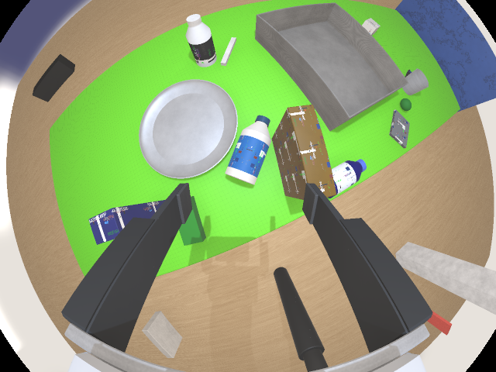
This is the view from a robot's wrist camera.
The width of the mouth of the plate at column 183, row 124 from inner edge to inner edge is 24.2 cm.
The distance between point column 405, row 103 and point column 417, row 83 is 10.4 cm.
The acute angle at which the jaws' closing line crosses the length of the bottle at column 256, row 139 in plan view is 69°.
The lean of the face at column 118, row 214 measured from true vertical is 0°.
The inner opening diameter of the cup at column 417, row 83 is 6.9 cm.
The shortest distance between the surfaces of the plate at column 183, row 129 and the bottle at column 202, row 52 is 5.6 cm.
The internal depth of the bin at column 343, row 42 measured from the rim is 9.3 cm.
